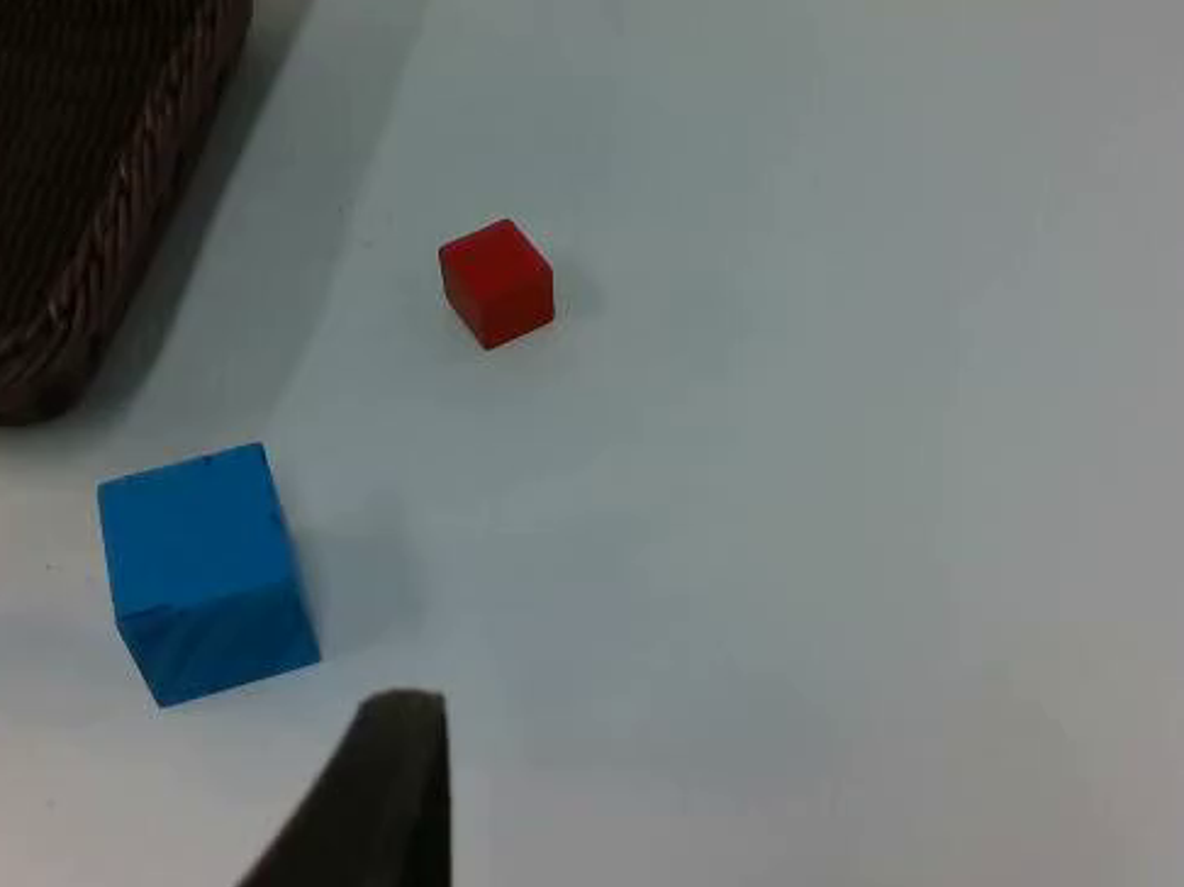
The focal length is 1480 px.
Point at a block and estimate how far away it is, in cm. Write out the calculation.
Position in the image: (198, 544)
Opposite edges: (172, 464), (230, 686)
Span in pixels = √((230 - 172)² + (686 - 464)²) = 229 px
Real span ≈ 6.7 cm
Depth = focal length × real span / span in pixels = 1480 × 6.7 / 229 = 43.3 cm
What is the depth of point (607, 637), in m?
0.44
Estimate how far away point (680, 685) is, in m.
0.43
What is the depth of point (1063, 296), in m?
0.52
